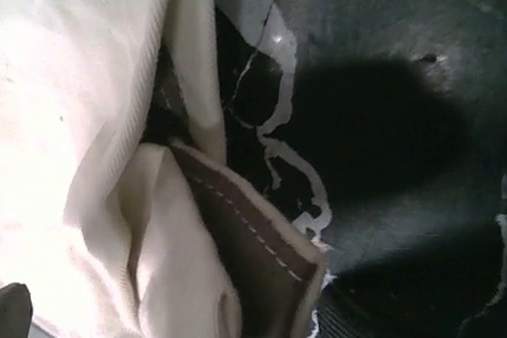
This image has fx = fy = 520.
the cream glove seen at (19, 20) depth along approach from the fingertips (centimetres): 5
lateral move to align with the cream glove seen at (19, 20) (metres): left: 0.04
